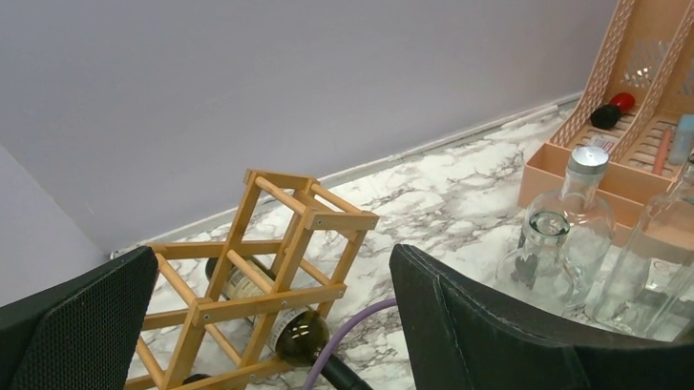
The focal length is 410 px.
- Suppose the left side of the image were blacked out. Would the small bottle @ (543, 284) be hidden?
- No.
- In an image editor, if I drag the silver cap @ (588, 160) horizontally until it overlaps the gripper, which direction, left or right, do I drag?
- Left.
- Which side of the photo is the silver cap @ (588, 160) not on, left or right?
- Left.
